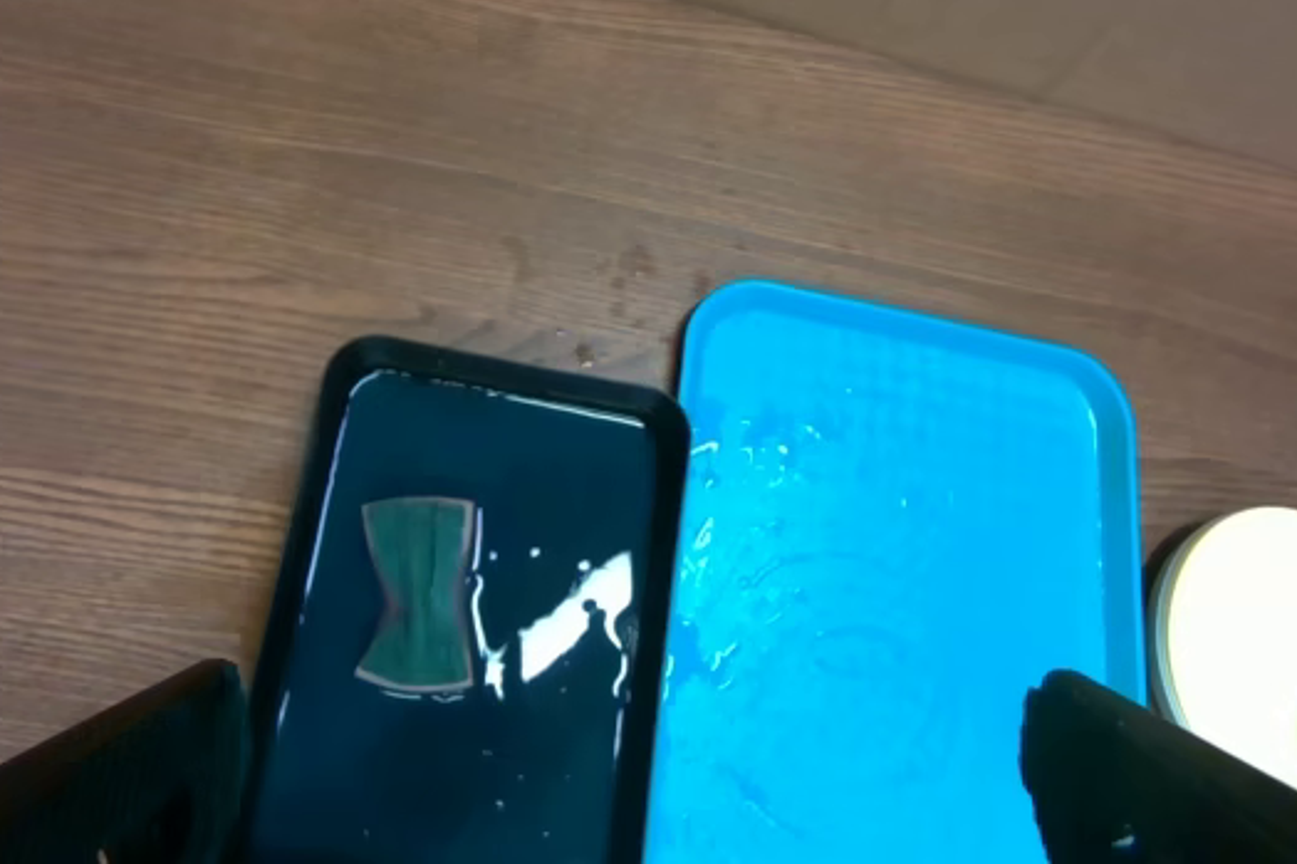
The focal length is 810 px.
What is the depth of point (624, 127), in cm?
50.7
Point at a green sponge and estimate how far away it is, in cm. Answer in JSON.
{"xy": [419, 590], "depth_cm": 38.6}
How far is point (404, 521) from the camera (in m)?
0.39
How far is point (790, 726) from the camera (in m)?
0.43
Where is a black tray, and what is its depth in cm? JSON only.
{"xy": [637, 790], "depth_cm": 39.7}
